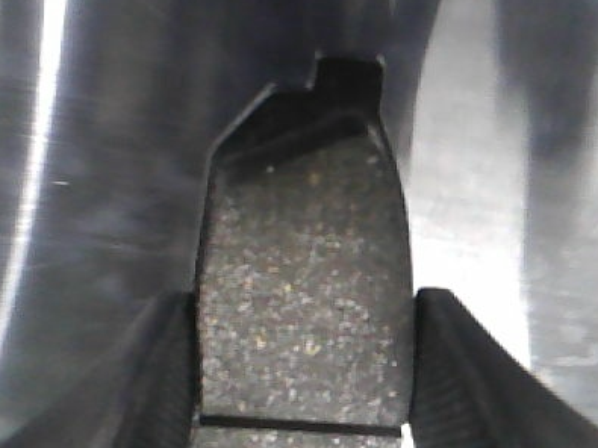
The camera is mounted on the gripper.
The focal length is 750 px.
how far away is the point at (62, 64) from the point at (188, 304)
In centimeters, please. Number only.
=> 6.4
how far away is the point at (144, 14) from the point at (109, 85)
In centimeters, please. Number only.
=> 1.6
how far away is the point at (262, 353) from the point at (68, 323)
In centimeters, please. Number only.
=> 7.1
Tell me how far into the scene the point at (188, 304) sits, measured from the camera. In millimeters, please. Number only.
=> 113
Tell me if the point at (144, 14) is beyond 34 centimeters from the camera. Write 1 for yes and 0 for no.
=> 0
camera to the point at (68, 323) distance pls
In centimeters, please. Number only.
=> 16.8
